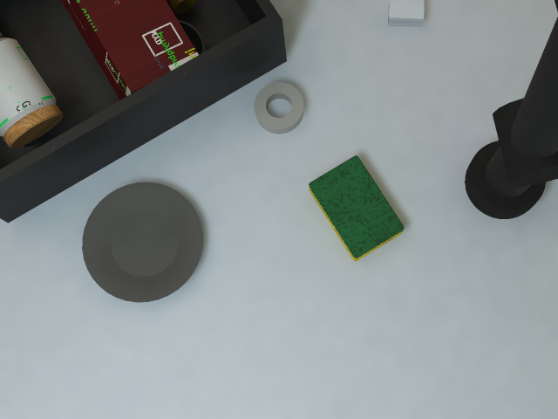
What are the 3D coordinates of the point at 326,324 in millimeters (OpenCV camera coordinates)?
(56, 135, 1032)

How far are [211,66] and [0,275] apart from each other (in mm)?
362

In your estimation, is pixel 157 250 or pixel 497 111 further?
pixel 157 250

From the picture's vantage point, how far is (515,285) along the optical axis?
3.384 feet

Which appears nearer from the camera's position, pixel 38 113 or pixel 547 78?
pixel 547 78

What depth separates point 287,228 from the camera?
3.480ft

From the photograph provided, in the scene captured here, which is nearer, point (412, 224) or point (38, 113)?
point (38, 113)

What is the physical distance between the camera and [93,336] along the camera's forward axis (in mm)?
1043

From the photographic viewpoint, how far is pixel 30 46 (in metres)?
1.129

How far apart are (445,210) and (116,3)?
45.7 cm

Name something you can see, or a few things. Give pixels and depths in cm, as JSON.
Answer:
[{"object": "jar", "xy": [23, 98], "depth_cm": 97.8}]

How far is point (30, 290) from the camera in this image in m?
1.060

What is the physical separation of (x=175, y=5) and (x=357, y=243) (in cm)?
37.3

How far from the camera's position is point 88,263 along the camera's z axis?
1.046 m

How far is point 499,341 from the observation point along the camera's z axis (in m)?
1.018

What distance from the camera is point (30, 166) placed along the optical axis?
3.188 feet

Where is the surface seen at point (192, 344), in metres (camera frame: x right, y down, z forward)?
(-0.102, 0.159, 1.035)

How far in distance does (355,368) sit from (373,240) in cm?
15.0
